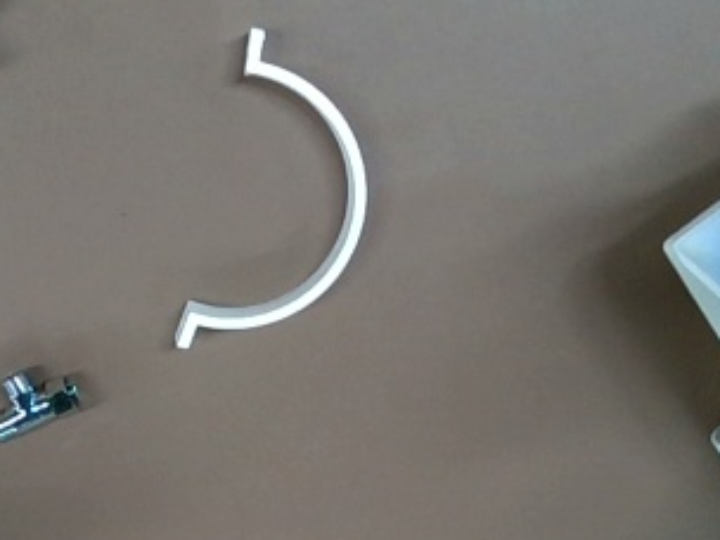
Distance (point 351,145, point 474,249) (metres) = 0.11
point 133,43 z-depth (metres) = 0.54
point 365,384 z-depth (metres) = 0.60
point 29,129 depth (metres) = 0.54
spatial distance point 534,39 to point 365,384 (metres) = 0.24
Euclidean distance point 498,441 to point 29,129 (metres) = 0.36
sensor-to-point 474,249 distance (metres) = 0.60
point 498,441 camera range (metres) = 0.63
